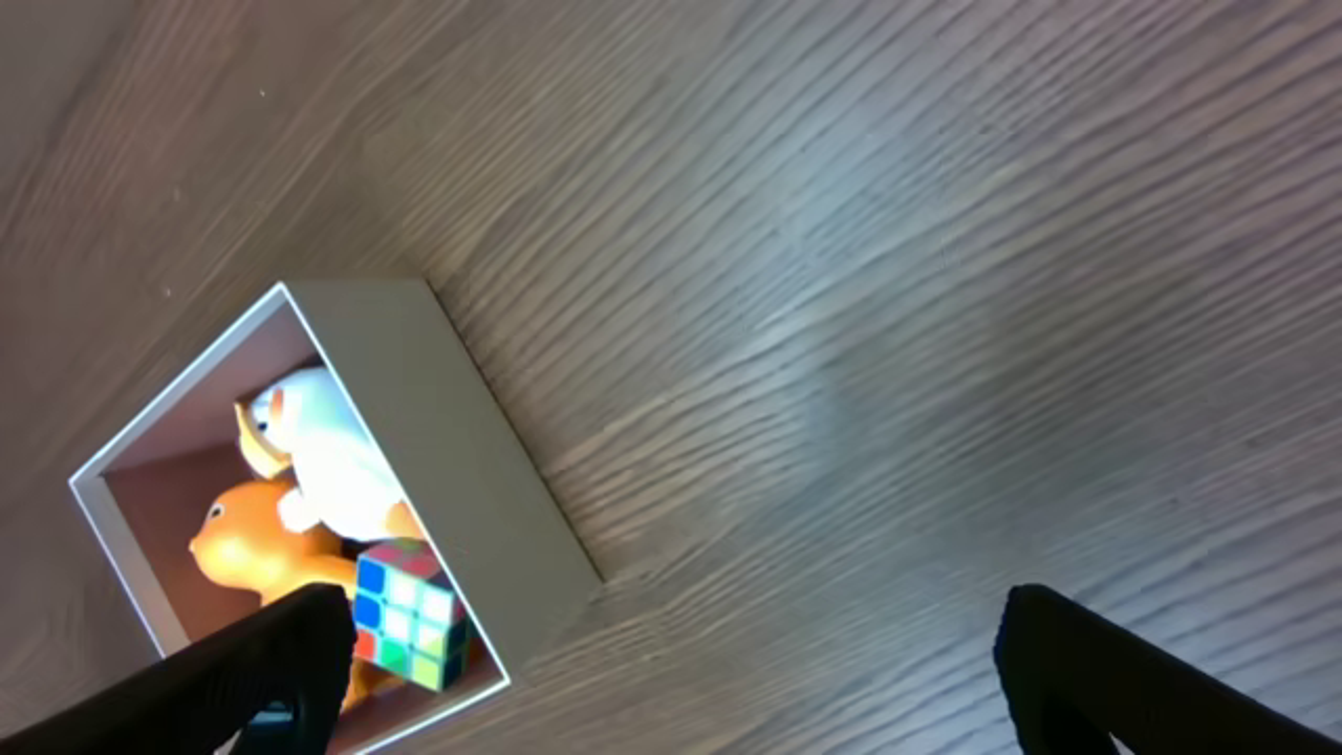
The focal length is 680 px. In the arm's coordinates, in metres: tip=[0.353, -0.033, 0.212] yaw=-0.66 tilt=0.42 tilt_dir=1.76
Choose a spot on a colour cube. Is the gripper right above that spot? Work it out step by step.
Colour cube: pixel (412, 626)
Spot straight below the gripper: (825, 382)
Offset right in the image ≈ -0.183 m
Offset up in the image ≈ -0.121 m
Image right, in the arm's axes = (cos(yaw), sin(yaw)) = (cos(-0.66), sin(-0.66)) = (0.790, -0.613)
Image up, in the arm's axes = (-sin(yaw), cos(yaw)) = (0.613, 0.790)
Move = offset right × image right + offset up × image up = -0.183 × (0.790, -0.613) + (-0.121) × (0.613, 0.790) = (-0.219, 0.017) m
New position = tip + move = (0.353, -0.033) + (-0.219, 0.017) = (0.134, -0.016) m
Distance to move = √((-0.219)² + 0.017²) = 0.220 m
Lined up (within 0.02 m)? 0.220 ≥ 0.02, so no
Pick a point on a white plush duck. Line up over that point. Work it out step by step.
White plush duck: pixel (300, 430)
Spot straight below the gripper: (825, 382)
Offset right in the image ≈ -0.231 m
Offset up in the image ≈ -0.026 m
Image right, in the arm's axes = (cos(yaw), sin(yaw)) = (cos(-0.66), sin(-0.66)) = (0.790, -0.613)
Image up, in the arm's axes = (-sin(yaw), cos(yaw)) = (0.613, 0.790)
Move = offset right × image right + offset up × image up = -0.231 × (0.790, -0.613) + (-0.026) × (0.613, 0.790) = (-0.198, 0.121) m
New position = tip + move = (0.353, -0.033) + (-0.198, 0.121) = (0.155, 0.088) m
Distance to move = √((-0.198)² + 0.121²) = 0.232 m
Lined up already (within 0.02 m)? 0.232 ≥ 0.02, so no
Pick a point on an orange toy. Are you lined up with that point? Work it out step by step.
Orange toy: pixel (263, 558)
Spot straight below the gripper: (825, 382)
Offset right in the image ≈ -0.279 m
Offset up in the image ≈ -0.102 m
Image right, in the arm's axes = (cos(yaw), sin(yaw)) = (cos(-0.66), sin(-0.66)) = (0.790, -0.613)
Image up, in the arm's axes = (-sin(yaw), cos(yaw)) = (0.613, 0.790)
Move = offset right × image right + offset up × image up = -0.279 × (0.790, -0.613) + (-0.102) × (0.613, 0.790) = (-0.283, 0.090) m
New position = tip + move = (0.353, -0.033) + (-0.283, 0.090) = (0.070, 0.057) m
Distance to move = √((-0.283)² + 0.090²) = 0.297 m
Lined up (within 0.02 m)? 0.297 ≥ 0.02, so no
